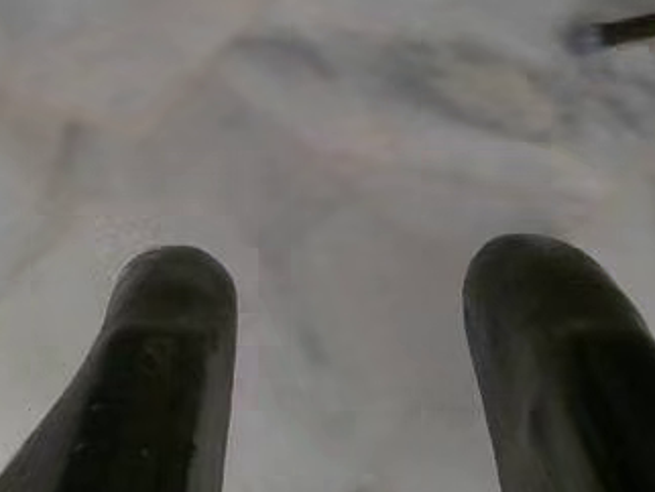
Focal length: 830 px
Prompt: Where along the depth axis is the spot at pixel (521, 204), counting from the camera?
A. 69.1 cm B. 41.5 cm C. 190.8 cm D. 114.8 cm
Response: A.

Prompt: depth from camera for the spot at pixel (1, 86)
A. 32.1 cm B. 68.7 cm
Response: B.

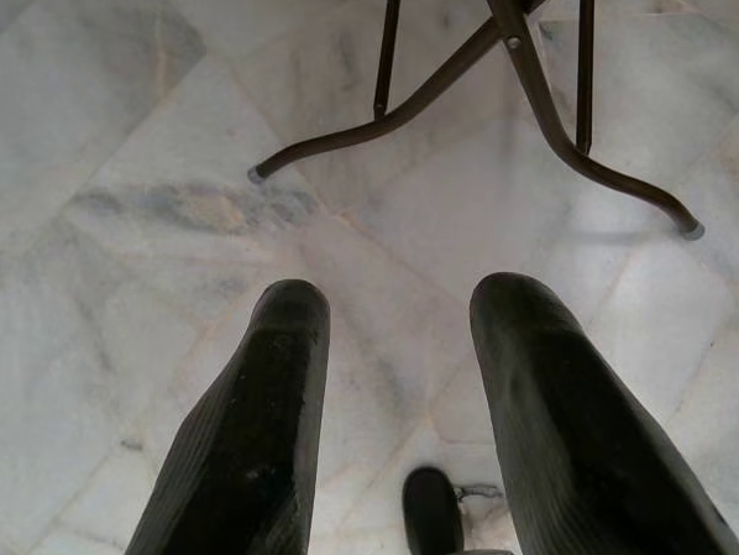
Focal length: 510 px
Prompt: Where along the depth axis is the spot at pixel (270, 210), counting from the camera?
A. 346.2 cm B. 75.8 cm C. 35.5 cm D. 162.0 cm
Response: B.

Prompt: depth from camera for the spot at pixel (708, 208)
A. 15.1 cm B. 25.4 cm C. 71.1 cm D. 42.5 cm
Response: C.

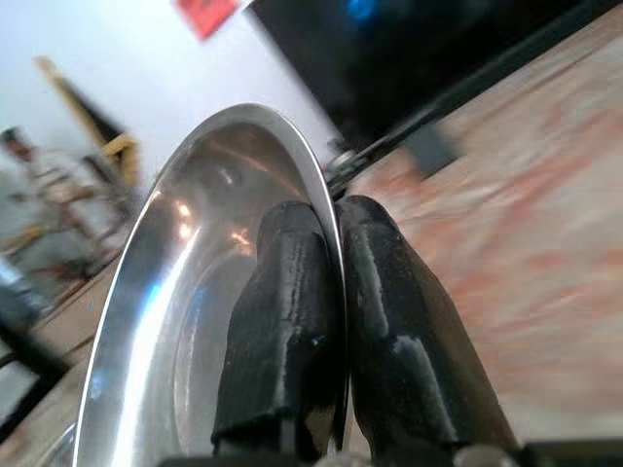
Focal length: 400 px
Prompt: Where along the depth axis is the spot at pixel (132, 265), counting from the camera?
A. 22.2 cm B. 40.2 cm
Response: A.

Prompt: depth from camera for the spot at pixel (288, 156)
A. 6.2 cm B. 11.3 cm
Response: B.

